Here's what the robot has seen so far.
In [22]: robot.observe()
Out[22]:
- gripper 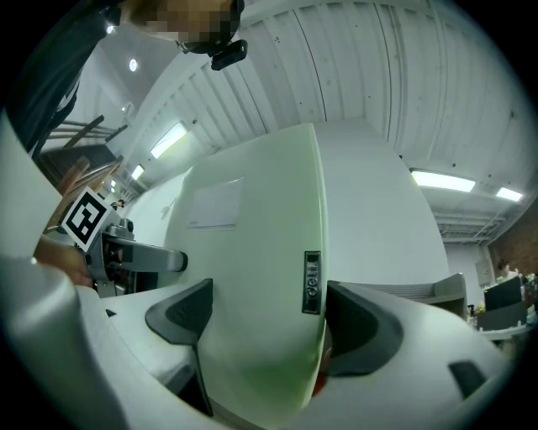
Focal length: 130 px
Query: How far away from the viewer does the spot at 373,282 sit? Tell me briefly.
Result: That's 286 millimetres.
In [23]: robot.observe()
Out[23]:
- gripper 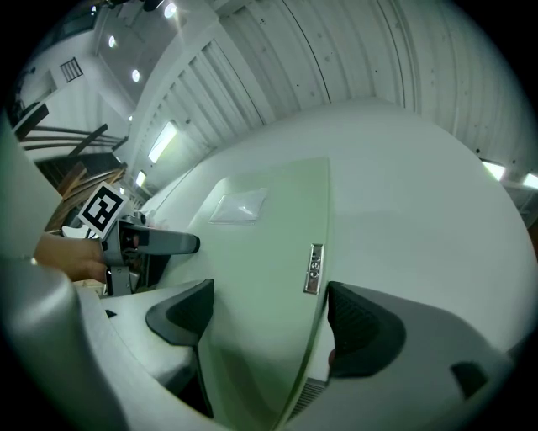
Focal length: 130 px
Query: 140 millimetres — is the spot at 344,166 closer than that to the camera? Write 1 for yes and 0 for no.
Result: 0
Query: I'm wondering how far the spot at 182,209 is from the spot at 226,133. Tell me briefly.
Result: Roughly 1302 millimetres in a straight line.
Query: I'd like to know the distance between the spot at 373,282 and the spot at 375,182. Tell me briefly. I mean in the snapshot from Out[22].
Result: Around 450 millimetres.
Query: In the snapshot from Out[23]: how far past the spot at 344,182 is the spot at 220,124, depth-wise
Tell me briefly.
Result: Around 1069 millimetres, I think.
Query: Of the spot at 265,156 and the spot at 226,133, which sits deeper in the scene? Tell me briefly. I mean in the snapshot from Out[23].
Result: I'd go with the spot at 226,133.
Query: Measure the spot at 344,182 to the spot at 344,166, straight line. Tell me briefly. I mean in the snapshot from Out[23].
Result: Somewhere around 64 millimetres.
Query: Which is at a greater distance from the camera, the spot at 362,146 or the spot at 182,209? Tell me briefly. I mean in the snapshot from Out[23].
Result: Probably the spot at 182,209.
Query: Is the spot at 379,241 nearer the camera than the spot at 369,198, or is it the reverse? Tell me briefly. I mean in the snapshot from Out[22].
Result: Pretty sure it's the spot at 379,241.
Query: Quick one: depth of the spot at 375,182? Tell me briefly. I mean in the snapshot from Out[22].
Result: Looks like 487 millimetres.
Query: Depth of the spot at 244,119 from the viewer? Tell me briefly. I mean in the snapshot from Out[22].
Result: 1358 millimetres, roughly.
